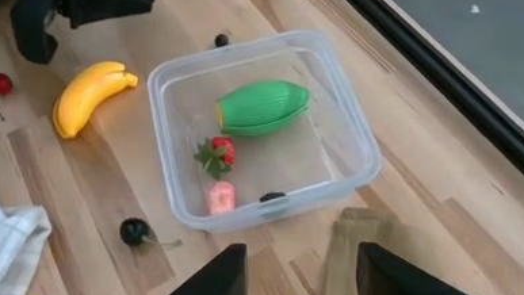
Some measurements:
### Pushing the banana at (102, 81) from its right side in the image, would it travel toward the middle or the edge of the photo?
the edge

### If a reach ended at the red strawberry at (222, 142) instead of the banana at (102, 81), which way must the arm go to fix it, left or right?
left

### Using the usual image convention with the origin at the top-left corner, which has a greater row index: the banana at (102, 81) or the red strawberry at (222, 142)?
the red strawberry

